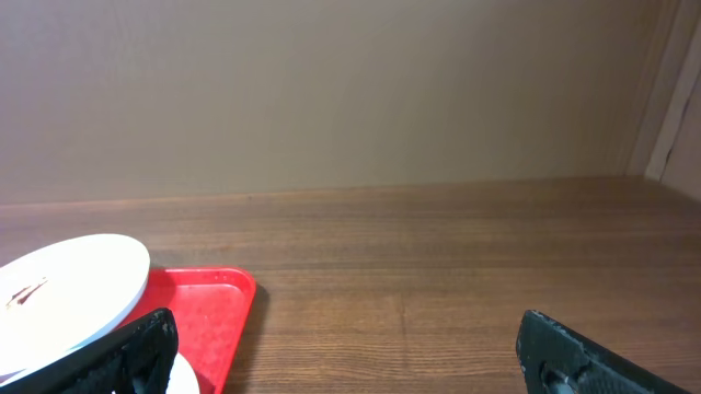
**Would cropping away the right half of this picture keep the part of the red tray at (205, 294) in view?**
yes

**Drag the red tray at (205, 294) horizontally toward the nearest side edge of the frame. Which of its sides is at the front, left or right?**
left

